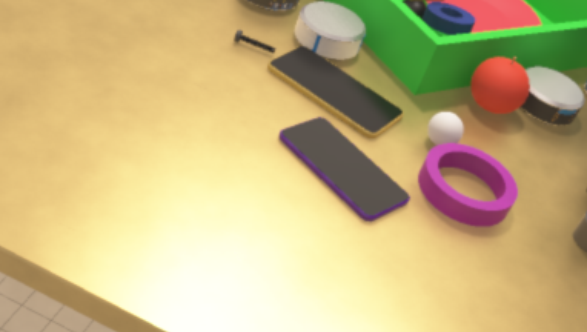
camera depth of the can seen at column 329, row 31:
98.9 cm
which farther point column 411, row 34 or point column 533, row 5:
Point column 533, row 5
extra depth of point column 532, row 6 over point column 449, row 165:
37.3 cm
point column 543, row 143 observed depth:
99.8 cm
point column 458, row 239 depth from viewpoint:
82.4 cm
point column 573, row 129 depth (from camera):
104.2 cm
